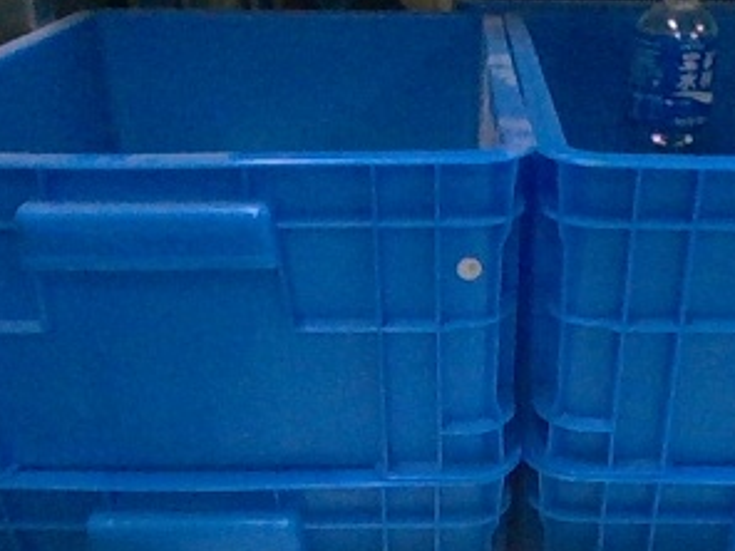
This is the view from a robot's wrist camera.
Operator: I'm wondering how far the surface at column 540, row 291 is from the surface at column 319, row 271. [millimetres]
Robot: Estimated: 103 mm.
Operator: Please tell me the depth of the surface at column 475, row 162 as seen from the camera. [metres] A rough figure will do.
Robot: I'd estimate 0.41 m.
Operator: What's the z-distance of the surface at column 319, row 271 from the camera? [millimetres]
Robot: Roughly 432 mm from the viewpoint.
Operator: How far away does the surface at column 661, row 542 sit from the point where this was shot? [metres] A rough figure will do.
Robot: About 0.48 m from the camera.
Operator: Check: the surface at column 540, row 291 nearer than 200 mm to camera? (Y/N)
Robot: N.
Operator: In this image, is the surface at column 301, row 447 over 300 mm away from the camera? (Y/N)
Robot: Y.
